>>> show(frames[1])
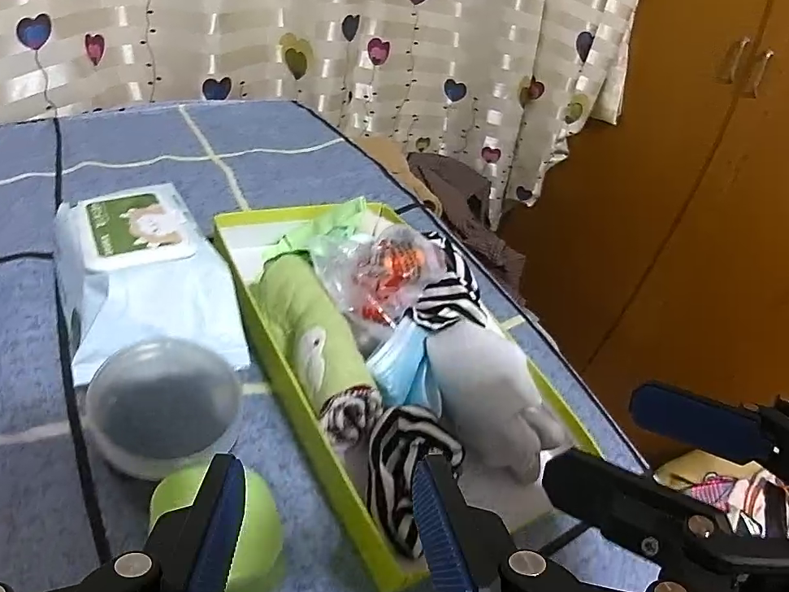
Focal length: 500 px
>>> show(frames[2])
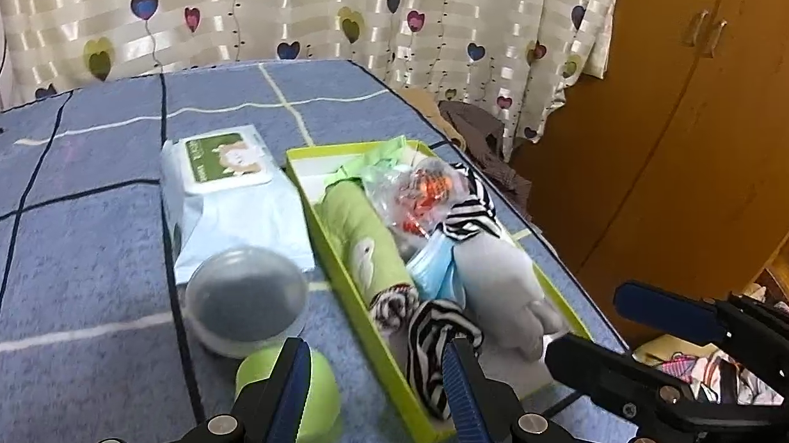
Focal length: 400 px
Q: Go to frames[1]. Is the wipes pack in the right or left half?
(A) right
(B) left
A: B
